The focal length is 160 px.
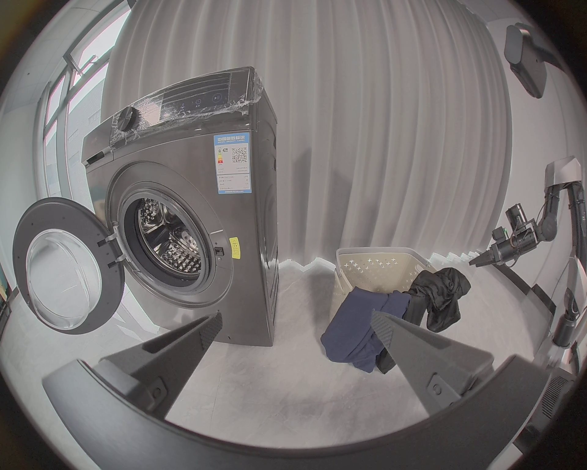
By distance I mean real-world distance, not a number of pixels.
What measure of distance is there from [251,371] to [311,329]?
31.0 cm

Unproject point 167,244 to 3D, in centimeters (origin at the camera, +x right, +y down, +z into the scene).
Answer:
(-58.4, 4.4, 62.1)

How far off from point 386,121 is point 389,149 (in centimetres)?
15.5

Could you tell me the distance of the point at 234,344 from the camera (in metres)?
0.563

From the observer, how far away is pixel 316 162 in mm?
766

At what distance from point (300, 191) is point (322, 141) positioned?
0.944 feet

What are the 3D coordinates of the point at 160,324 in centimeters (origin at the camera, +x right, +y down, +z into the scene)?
(-61.4, 41.4, 54.0)

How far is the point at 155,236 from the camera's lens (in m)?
0.545

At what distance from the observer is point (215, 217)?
31.5 centimetres

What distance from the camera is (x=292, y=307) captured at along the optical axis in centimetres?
76.2

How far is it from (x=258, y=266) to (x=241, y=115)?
310 millimetres

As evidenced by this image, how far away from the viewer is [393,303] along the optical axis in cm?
36.4

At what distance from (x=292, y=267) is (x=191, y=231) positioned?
2.621ft

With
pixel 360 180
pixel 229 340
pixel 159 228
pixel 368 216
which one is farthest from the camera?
pixel 368 216

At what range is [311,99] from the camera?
0.611 meters

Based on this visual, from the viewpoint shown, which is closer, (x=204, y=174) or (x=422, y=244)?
(x=204, y=174)

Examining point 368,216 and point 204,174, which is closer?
point 204,174

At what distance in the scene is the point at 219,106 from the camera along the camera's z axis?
21.0 centimetres

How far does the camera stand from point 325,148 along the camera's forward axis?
2.528 feet

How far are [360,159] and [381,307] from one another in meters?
0.705

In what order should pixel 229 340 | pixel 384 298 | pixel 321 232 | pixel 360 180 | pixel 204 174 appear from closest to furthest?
pixel 204 174 < pixel 384 298 < pixel 229 340 < pixel 360 180 < pixel 321 232

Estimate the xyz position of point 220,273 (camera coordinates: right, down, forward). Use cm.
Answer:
(-18.5, 9.9, 38.2)

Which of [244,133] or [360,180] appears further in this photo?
[360,180]
